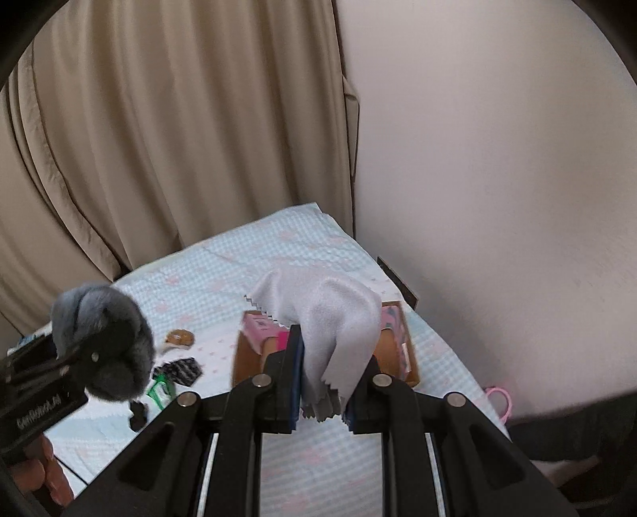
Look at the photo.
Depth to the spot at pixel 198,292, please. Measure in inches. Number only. 25.2
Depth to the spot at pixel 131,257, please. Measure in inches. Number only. 29.0
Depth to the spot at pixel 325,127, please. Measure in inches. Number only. 30.0
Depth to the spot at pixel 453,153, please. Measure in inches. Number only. 16.4
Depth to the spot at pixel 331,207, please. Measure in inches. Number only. 39.2
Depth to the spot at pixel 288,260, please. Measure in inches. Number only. 27.5
